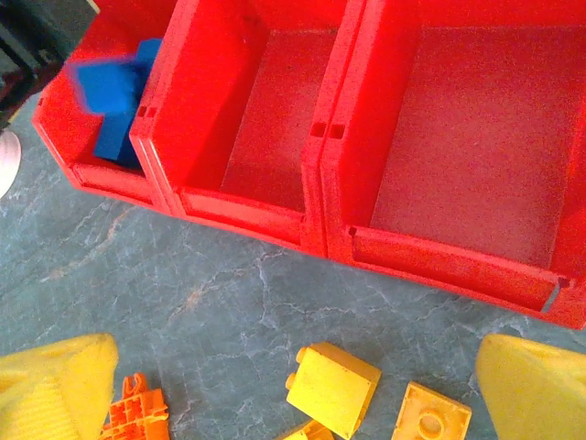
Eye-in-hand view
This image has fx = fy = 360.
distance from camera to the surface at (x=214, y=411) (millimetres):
245
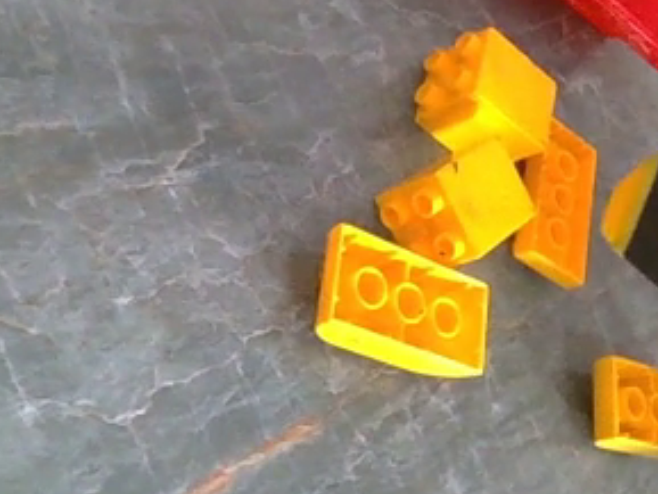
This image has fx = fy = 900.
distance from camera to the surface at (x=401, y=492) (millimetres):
290
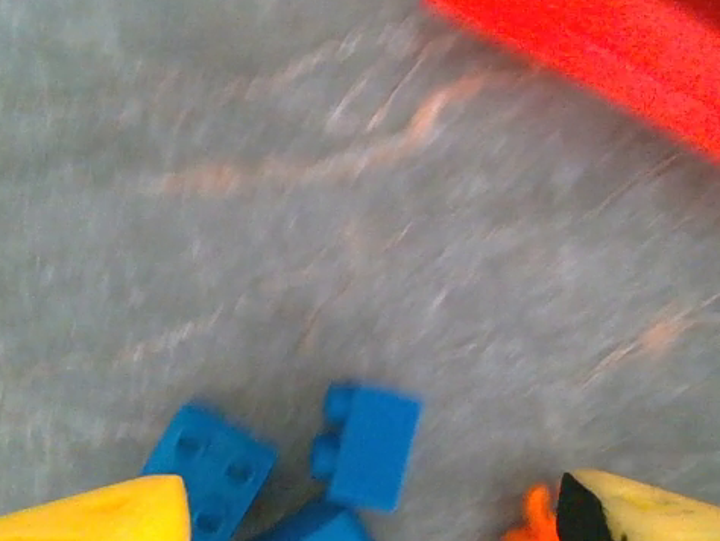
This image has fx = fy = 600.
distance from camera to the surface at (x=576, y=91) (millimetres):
217
